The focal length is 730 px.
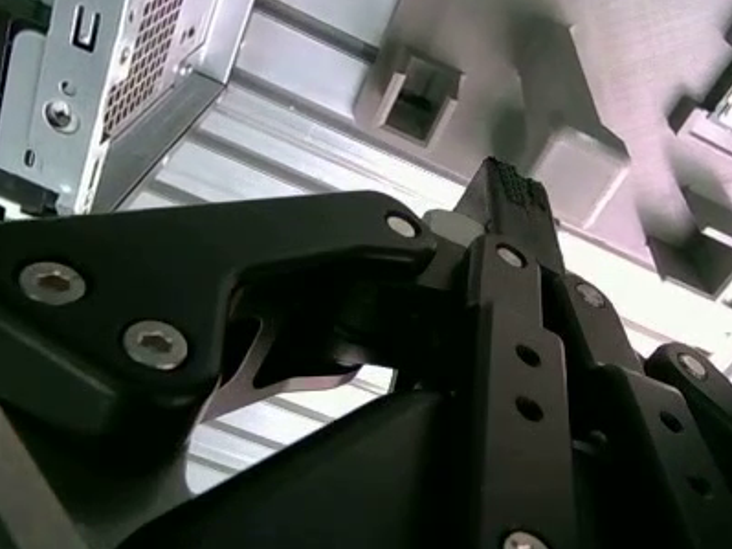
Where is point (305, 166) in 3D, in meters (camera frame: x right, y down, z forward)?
(-0.032, -0.058, 0.393)

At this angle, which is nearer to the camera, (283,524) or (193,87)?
(283,524)

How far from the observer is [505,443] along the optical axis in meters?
0.08

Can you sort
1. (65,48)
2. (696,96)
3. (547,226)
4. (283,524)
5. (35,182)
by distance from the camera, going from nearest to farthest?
(283,524)
(547,226)
(65,48)
(35,182)
(696,96)

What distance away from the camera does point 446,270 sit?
0.12m

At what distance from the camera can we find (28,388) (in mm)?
75

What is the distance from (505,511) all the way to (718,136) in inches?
12.69

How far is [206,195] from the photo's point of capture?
0.41 m

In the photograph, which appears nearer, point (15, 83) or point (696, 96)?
point (15, 83)

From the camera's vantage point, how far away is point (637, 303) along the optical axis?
0.41 m

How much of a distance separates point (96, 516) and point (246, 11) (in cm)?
30.9

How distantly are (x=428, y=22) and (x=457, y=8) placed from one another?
1.5 centimetres

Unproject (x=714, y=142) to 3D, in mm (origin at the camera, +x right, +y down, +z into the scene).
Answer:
(170, -65, 337)

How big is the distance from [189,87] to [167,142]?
0.05m

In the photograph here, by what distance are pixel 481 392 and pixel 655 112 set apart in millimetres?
303

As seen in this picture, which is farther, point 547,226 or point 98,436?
point 547,226

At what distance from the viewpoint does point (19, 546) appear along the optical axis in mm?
79

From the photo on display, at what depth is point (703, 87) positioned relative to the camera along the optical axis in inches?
13.01

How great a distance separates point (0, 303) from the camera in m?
0.07

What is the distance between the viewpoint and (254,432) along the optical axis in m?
0.51

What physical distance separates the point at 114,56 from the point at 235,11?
16.6 cm

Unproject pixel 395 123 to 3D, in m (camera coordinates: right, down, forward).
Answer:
(0.014, -0.068, 0.328)

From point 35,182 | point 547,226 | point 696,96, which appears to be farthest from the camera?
point 696,96
